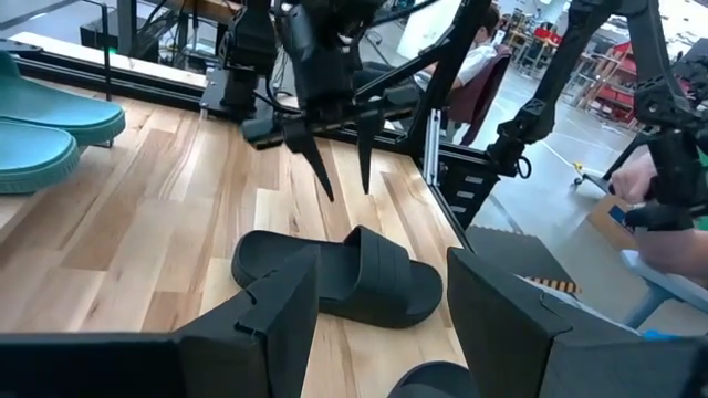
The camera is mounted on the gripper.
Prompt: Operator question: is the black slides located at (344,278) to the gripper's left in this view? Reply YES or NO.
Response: YES

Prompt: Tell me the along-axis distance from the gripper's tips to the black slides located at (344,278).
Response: 10.1 in

